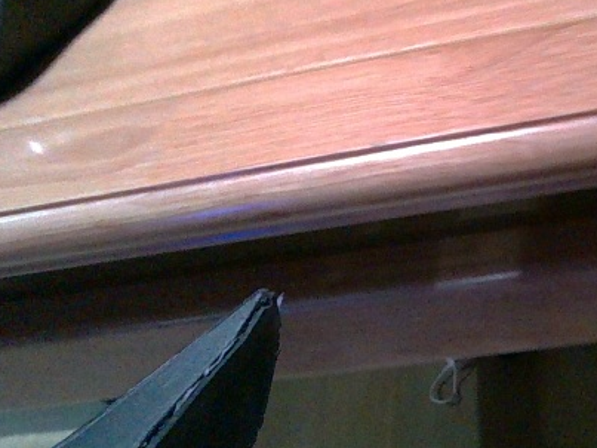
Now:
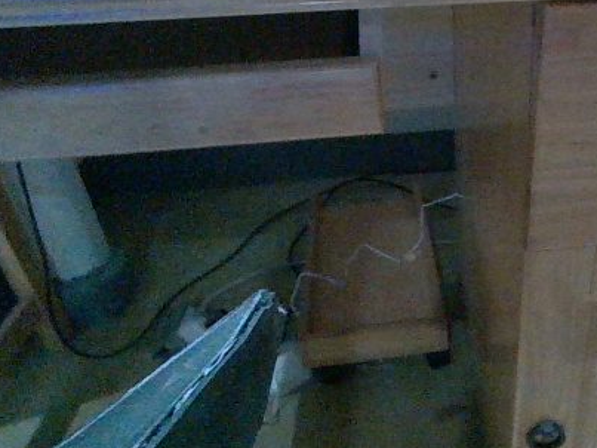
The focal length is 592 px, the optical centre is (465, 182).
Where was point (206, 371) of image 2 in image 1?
on the gripper
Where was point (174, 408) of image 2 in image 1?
on the gripper
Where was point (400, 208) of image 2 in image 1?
hidden
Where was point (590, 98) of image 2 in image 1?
out of view
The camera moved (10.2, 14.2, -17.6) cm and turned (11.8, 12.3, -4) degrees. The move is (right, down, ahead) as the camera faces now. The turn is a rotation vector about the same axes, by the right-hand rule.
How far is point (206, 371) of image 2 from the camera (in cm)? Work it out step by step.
Same point in image 1: it moves with the camera, so can't triangulate
Depth ≈ 7.8 cm
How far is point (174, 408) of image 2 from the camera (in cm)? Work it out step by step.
Same point in image 1: it moves with the camera, so can't triangulate
Depth ≈ 7.1 cm
